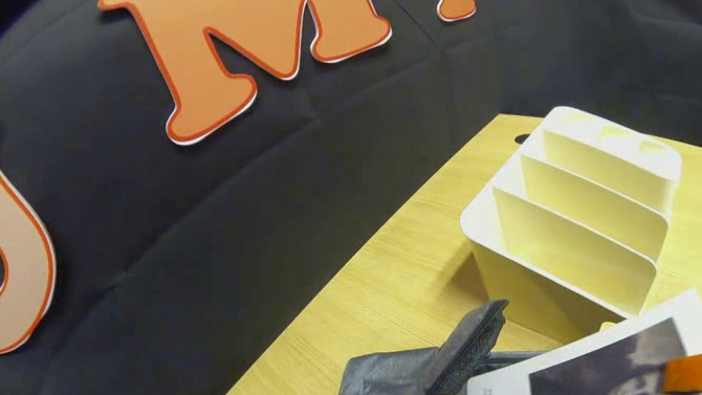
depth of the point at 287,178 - 50.5 centimeters.
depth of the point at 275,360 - 54.4 centimeters.
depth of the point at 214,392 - 49.9 centimeters.
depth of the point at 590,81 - 94.7 centimeters.
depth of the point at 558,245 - 37.6 centimeters.
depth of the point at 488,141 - 82.6 centimeters.
